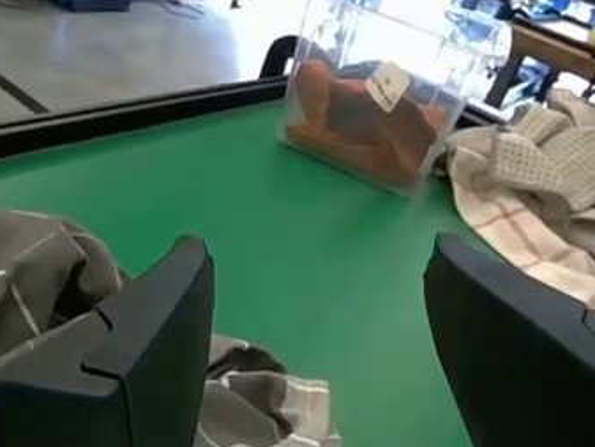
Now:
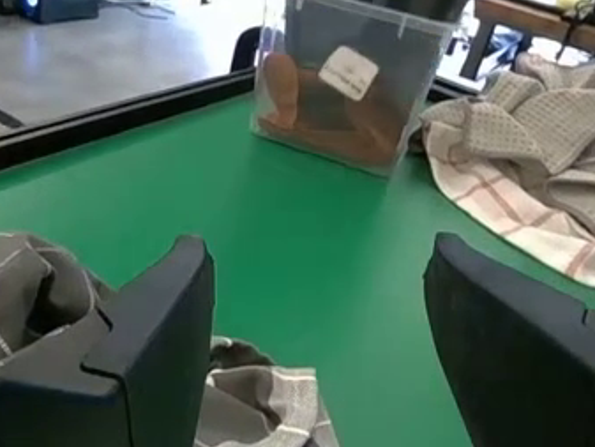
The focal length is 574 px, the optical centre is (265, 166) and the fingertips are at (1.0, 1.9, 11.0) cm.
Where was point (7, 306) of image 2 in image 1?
[39, 287]
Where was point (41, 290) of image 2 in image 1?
[72, 274]
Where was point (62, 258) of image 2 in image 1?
[94, 245]
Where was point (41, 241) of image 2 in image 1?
[74, 226]
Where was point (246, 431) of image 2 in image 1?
[257, 437]
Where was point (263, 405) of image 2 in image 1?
[276, 412]
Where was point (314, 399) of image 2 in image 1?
[326, 412]
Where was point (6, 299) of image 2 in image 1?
[39, 279]
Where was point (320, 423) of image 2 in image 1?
[330, 436]
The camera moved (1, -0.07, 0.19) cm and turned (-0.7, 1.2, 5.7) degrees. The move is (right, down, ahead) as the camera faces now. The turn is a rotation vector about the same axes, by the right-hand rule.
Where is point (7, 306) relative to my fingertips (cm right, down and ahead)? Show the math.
In image 1: (39, 287)
Lens distortion: small
Without the rotation = (39, 287) rotated by (0.7, -1.2, -5.7) degrees = (39, 303)
Parallax in x = 39 − 7 = 32 px
Pixels from centre = 39 − 265 = -226 px
Depth = (focal length × move right − pixels from centre × move ahead) ÷ parallax = (574 × 1 − (-226) × 0.19) ÷ 32 = (574 − (-42.94)) ÷ 32 = 616.94 ÷ 32 = 19.3 cm
Right of the camera = (x − centre x) × depth ÷ focal length = (7 − 265) × 19.3 ÷ 574 = -8.7 cm
Down from the camera = (y − centre y) × depth ÷ focal length = (306 − 166) × 19.3 ÷ 574 = 4.7 cm
Offset = (right, down, depth) − fingertips = (-8.7, 4.7, 19.3) − (1.0, 1.9, 11.0) = (-9.7, 2.8, 8.3) cm
Between the fingers? no
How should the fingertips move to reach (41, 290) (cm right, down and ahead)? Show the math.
In image 1: (72, 274)
Lens distortion: small
Without the rotation = (72, 274) rotated by (0.7, -1.2, -5.7) degrees = (70, 287)
Parallax in x = 70 − 41 = 29 px
Pixels from centre = 70 − 265 = -195 px
Depth = (focal length × move right − pixels from centre × move ahead) ÷ parallax = (574 × 1 − (-195) × 0.19) ÷ 29 = (574 − (-37.05)) ÷ 29 = 611.05 ÷ 29 = 21.1 cm
Right of the camera = (x − centre x) × depth ÷ focal length = (41 − 265) × 21.1 ÷ 574 = -8.2 cm
Down from the camera = (y − centre y) × depth ÷ focal length = (290 − 166) × 21.1 ÷ 574 = 4.6 cm
Offset = (right, down, depth) − fingertips = (-8.2, 4.6, 21.1) − (1.0, 1.9, 11.0) = (-9.2, 2.7, 10.1) cm
Between the fingers? no
